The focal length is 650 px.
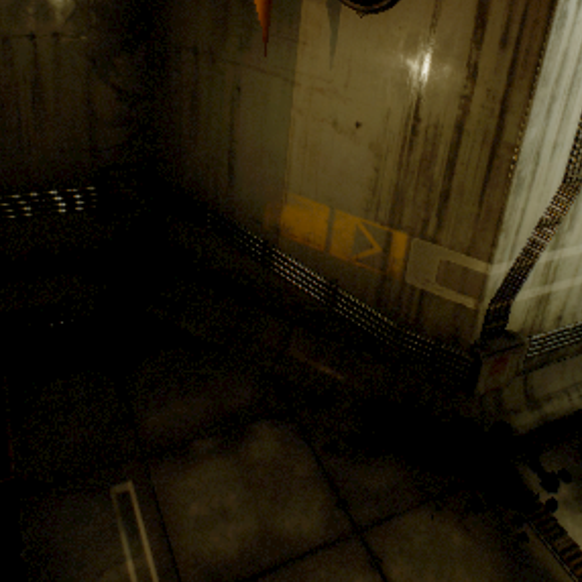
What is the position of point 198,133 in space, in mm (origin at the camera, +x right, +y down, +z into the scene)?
(-1025, -1788, 7223)

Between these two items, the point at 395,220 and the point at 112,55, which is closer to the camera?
the point at 395,220

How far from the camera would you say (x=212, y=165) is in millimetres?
7340

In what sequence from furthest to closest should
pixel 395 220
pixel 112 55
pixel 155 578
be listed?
pixel 112 55 → pixel 395 220 → pixel 155 578

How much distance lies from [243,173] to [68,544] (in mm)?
3642

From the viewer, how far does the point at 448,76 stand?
5.40m

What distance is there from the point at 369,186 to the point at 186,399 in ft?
9.77

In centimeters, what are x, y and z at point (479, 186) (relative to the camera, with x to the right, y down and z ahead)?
(173, -97, 577)

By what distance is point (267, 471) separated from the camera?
6762 millimetres

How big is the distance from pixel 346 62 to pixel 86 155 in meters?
3.33

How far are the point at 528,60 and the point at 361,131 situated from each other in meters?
1.77

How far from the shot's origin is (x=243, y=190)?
7279mm

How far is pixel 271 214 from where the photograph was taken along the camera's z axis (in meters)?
7.24

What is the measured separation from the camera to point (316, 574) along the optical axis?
19.6 ft

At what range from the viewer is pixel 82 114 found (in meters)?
7.23

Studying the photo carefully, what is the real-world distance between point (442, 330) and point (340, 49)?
303 cm

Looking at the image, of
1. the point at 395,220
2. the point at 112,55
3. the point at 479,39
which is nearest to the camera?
the point at 479,39

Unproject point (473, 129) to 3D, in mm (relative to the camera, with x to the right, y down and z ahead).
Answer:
(1626, -1448, 5527)

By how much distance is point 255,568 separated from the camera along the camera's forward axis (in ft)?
19.7

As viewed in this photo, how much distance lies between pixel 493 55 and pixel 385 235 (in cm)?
216

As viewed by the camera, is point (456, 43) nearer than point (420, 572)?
Yes

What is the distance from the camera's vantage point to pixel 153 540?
6175 mm

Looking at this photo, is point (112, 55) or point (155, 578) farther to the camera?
point (112, 55)
